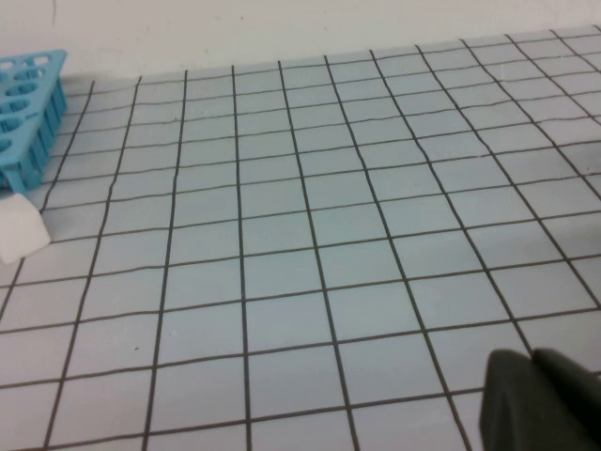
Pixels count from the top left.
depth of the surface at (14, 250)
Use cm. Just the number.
34.7

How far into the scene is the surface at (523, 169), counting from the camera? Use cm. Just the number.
39.0

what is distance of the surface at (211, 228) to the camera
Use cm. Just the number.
36.3

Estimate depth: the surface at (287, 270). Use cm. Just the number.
33.0

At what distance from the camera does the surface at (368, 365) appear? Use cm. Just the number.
27.6

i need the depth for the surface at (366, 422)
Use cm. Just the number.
25.3

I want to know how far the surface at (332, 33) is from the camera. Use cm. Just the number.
53.6

